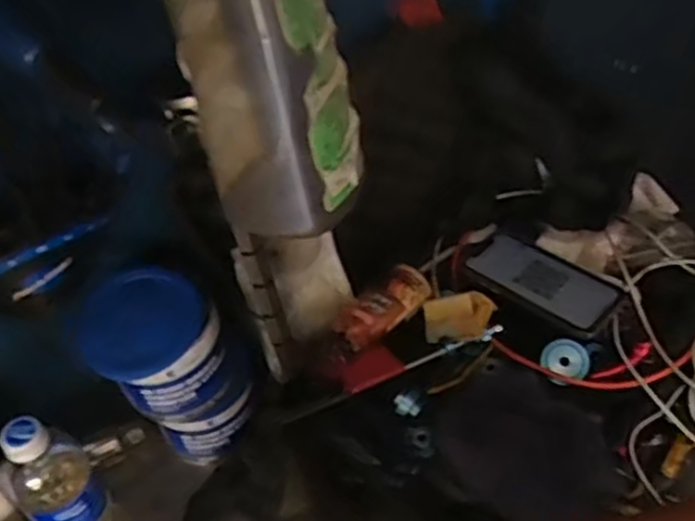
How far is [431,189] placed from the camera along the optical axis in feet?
2.499

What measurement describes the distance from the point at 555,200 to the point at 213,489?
0.445 meters

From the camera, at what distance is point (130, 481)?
2.320 ft

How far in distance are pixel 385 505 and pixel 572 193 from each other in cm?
36.5

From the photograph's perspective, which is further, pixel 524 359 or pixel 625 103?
pixel 625 103

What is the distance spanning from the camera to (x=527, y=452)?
581 millimetres

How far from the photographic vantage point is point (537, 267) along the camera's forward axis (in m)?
0.735

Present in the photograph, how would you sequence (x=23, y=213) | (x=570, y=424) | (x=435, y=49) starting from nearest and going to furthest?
(x=23, y=213) → (x=570, y=424) → (x=435, y=49)

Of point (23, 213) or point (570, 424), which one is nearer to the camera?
point (23, 213)

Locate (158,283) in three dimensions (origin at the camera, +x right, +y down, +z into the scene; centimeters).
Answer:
(-15.8, 1.9, 61.7)

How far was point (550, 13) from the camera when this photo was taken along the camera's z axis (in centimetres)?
74.3

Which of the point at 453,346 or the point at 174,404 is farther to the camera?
the point at 453,346

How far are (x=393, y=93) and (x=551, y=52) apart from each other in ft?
0.615

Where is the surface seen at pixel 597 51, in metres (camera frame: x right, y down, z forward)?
(0.248, -0.208, 0.731)

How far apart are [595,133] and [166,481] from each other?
540mm

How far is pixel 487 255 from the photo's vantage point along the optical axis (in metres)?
0.754

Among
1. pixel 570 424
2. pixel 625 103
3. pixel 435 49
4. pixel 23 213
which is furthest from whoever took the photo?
pixel 625 103

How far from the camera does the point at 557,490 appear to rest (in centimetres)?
57.3

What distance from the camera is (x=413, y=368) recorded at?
0.689 m

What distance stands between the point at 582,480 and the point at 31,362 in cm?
47.4

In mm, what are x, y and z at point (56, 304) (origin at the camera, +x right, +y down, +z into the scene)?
(-236, 36, 596)

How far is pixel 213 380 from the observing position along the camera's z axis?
2.087 feet

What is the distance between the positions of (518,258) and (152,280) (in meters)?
0.363
